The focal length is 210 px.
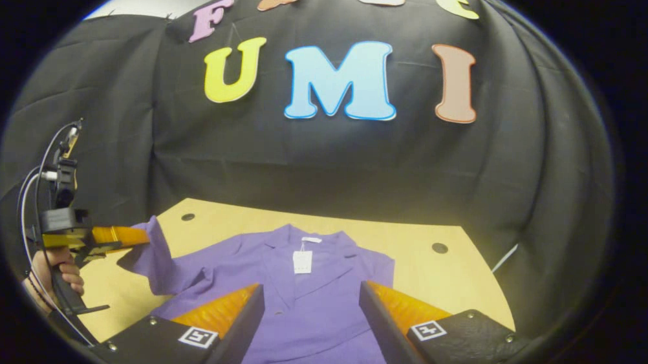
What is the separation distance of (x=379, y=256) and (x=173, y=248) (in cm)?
53.9

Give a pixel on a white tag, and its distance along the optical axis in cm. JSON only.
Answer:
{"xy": [300, 260], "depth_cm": 45.1}

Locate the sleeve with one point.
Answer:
(163, 259)

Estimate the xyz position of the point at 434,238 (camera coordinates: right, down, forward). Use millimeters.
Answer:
(345, 192, 557)

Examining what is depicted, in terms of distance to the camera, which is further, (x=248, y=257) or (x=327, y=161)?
(x=327, y=161)

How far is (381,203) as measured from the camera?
661 millimetres

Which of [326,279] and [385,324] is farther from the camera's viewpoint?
[326,279]

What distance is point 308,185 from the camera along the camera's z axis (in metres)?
0.688

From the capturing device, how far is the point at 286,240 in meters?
0.510

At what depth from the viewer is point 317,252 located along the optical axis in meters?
0.485

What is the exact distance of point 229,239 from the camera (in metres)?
0.495

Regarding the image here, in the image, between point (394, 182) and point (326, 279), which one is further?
point (394, 182)

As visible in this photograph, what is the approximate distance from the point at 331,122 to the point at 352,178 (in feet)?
0.686

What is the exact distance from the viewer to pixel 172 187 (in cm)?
82.8

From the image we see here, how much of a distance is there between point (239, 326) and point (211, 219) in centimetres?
62.9

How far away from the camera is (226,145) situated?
70.0cm

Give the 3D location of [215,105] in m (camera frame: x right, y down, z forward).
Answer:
(-0.402, -0.338, 0.657)

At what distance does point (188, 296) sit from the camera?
27.8 centimetres

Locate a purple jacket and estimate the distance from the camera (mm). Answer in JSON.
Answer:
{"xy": [305, 324], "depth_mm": 265}

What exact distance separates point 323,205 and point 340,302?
0.407 metres

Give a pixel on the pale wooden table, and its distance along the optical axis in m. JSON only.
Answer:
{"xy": [448, 278], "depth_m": 0.382}
